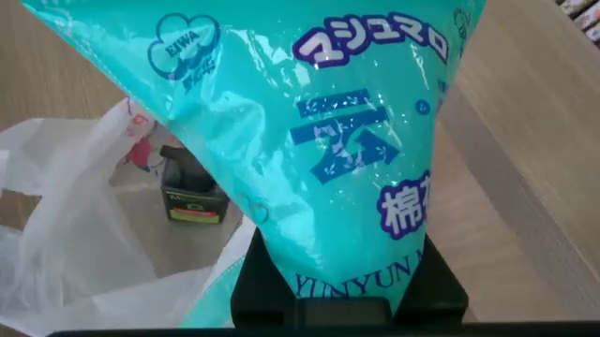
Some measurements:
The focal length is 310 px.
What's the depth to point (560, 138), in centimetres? about 17.7 cm
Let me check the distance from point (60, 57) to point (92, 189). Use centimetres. about 20.0 cm
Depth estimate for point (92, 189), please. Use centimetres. about 27.5 cm
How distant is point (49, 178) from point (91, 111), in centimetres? about 13.3 cm
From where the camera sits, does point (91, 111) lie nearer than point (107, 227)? no
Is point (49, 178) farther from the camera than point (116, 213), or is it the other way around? point (116, 213)
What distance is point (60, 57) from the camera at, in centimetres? about 35.9 cm
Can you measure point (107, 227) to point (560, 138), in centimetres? about 35.4 cm
